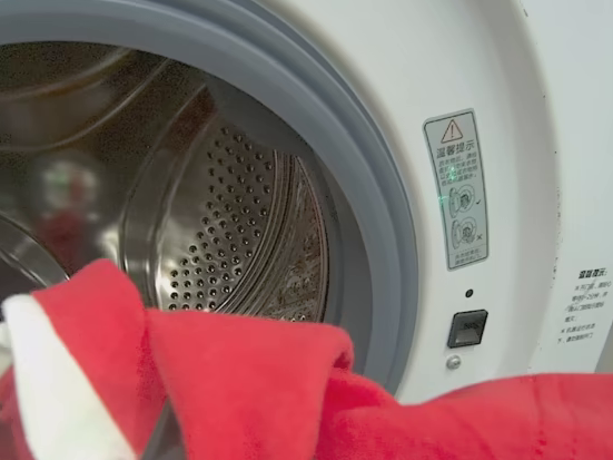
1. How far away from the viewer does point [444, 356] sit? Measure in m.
0.31
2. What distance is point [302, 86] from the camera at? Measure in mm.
219
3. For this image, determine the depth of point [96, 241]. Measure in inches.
21
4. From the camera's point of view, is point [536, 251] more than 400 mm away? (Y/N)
N
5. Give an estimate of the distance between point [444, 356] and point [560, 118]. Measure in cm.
14
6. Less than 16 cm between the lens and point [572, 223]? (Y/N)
N
